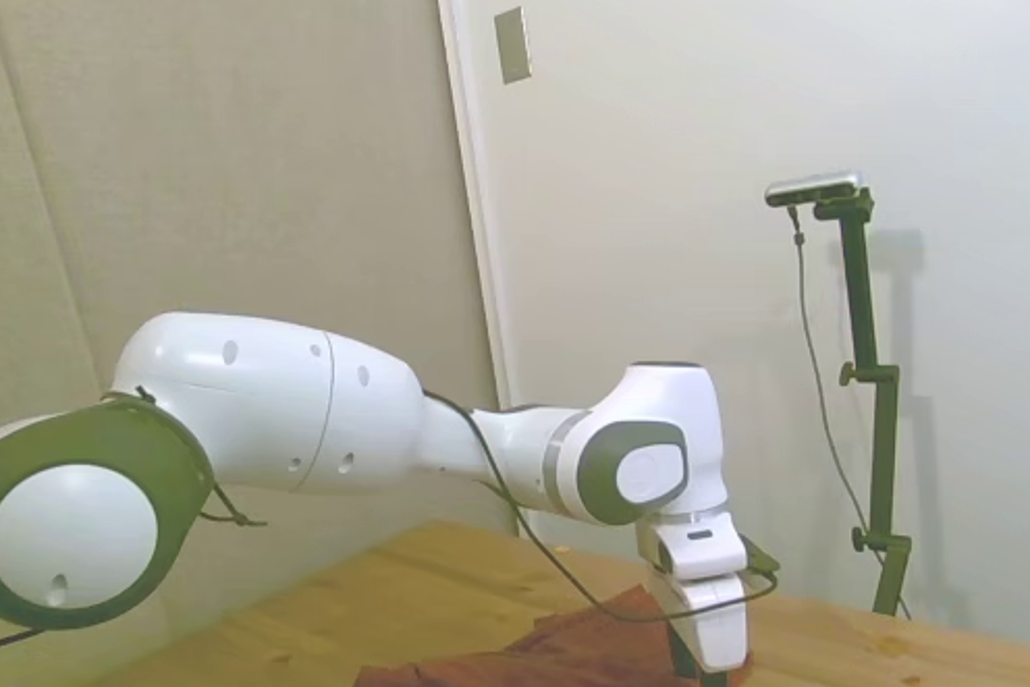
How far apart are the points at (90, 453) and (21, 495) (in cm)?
3.3
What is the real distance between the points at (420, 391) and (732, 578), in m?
0.31
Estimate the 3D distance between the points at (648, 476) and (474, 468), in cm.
15.4
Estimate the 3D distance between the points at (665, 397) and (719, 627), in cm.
19.5
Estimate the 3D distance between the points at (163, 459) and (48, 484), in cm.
5.3
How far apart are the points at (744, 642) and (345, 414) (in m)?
0.38
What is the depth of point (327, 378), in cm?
49.4
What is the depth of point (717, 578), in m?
0.68
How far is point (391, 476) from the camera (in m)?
0.54
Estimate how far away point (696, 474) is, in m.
0.70
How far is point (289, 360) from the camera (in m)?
0.48
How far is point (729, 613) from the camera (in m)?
0.67
